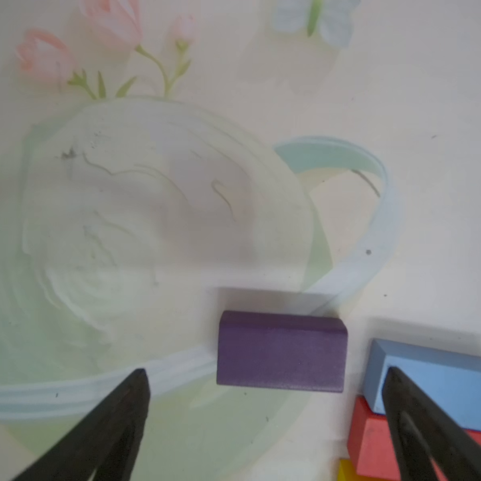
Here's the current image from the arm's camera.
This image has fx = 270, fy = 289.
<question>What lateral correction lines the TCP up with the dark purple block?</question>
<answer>right 0.6 cm</answer>
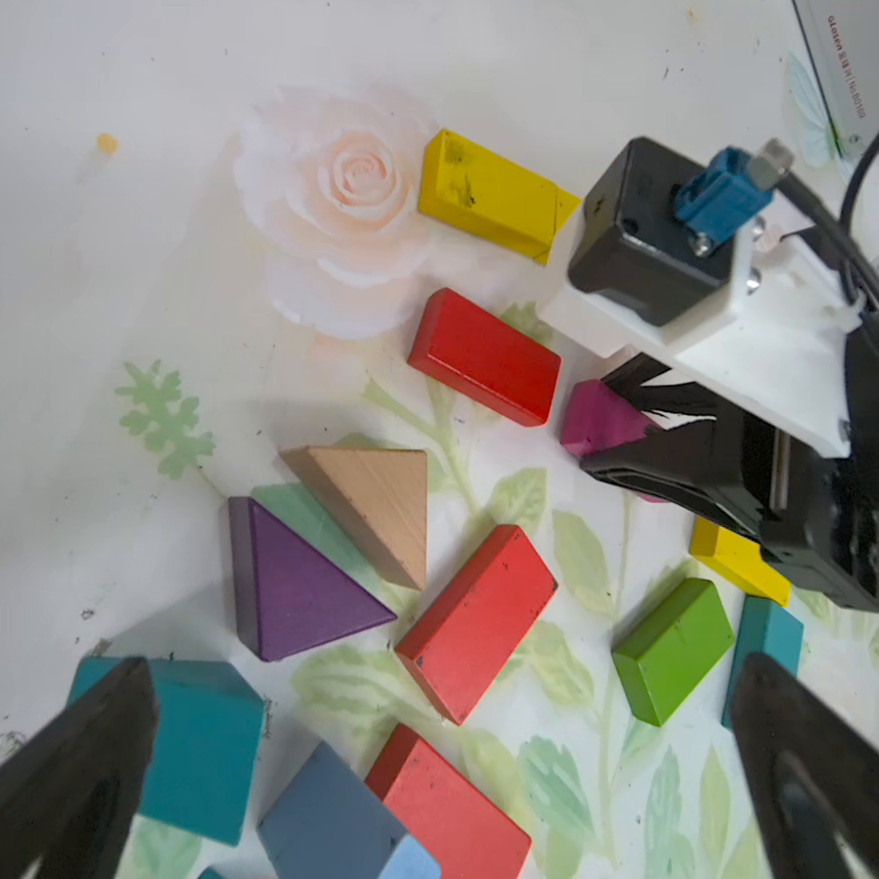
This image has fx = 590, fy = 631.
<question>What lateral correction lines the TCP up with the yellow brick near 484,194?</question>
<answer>right 1.3 cm</answer>
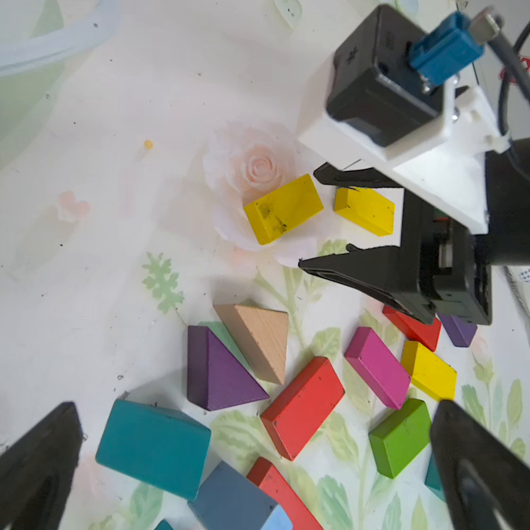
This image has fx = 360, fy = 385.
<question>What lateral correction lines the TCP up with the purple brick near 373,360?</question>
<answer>right 9.0 cm</answer>
